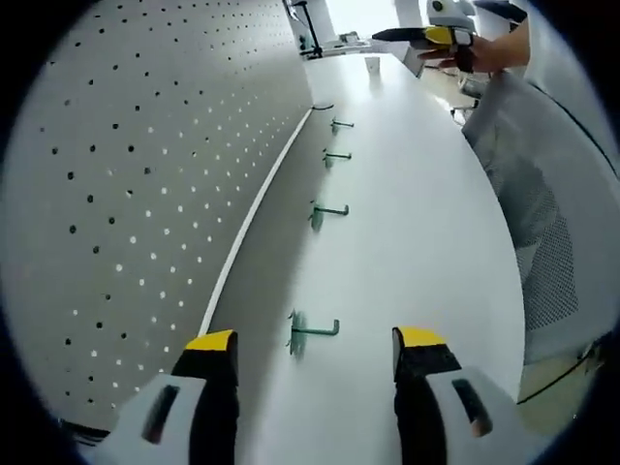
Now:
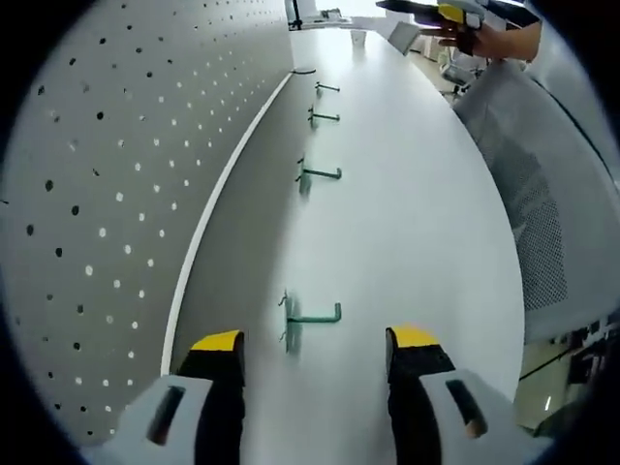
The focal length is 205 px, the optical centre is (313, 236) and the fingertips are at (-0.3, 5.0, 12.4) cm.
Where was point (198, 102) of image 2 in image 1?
[224, 153]
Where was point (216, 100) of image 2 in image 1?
[240, 149]
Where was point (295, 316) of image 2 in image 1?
[300, 328]
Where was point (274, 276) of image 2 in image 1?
[286, 299]
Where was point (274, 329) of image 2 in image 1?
[283, 341]
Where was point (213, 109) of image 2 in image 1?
[239, 158]
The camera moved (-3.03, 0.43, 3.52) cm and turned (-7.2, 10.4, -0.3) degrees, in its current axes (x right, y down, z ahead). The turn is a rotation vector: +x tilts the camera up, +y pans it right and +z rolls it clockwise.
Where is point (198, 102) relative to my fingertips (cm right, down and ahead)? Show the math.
In image 1: (224, 153)
Lens distortion: too large to triangulate
Estimated depth ≈ 14.1 cm
Right of the camera ≈ -11.0 cm
Down from the camera ≈ -12.8 cm
From the fingertips = (right, down, depth) - fingertips = (-11.0, -12.8, 14.1) - (-0.3, 5.0, 12.4) = (-10.7, -17.8, 1.7) cm
Would closing now pinch that exact spot? no
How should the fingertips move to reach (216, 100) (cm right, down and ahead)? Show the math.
In image 1: (240, 149)
Lens distortion: too large to triangulate
Estimated depth ≈ 16.7 cm
Right of the camera ≈ -10.4 cm
Down from the camera ≈ -14.7 cm
From the fingertips = (right, down, depth) - fingertips = (-10.4, -14.7, 16.7) - (-0.3, 5.0, 12.4) = (-10.1, -19.7, 4.3) cm
Would closing now pinch that exact spot? no
